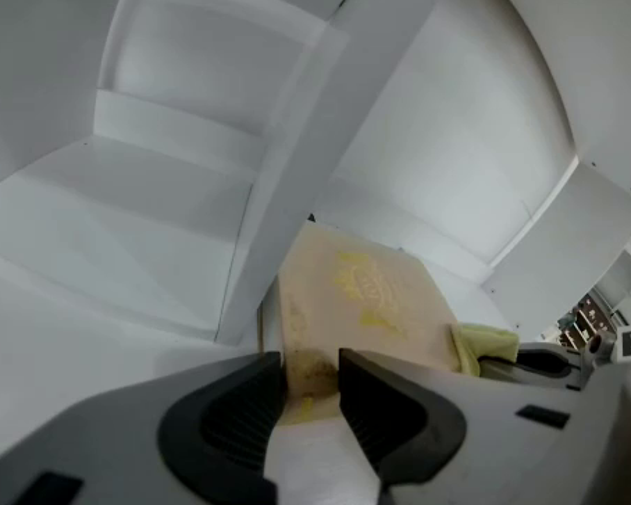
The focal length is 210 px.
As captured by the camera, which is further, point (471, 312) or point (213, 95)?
point (471, 312)

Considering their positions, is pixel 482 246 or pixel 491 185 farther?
pixel 482 246

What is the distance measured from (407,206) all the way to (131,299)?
1.387 feet

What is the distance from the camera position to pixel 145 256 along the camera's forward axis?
0.126 metres

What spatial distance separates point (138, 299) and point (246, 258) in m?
0.089

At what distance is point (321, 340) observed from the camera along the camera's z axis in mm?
113

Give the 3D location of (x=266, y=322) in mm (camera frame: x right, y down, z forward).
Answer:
(-33, 47, 134)

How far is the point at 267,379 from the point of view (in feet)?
0.279

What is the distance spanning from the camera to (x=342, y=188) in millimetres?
317

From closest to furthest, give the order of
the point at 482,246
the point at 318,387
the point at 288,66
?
1. the point at 318,387
2. the point at 288,66
3. the point at 482,246

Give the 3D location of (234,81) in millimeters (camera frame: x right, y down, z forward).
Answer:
(-104, -225, 218)

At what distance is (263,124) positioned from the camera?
26.0cm

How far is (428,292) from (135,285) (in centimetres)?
27.3

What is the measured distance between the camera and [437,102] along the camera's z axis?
10.50 inches

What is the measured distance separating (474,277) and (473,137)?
40.4 cm

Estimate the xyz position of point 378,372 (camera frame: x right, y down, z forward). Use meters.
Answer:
(0.025, 0.047, 0.074)

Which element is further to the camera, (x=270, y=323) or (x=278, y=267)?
(x=270, y=323)

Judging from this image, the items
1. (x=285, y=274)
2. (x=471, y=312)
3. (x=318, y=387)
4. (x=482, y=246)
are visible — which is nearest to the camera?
(x=318, y=387)

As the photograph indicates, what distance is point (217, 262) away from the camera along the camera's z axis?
0.157 m

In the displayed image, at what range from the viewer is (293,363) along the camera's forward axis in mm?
99

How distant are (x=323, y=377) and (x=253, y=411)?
4.9cm

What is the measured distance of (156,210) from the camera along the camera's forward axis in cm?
16.0

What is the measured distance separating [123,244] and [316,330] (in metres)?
0.153
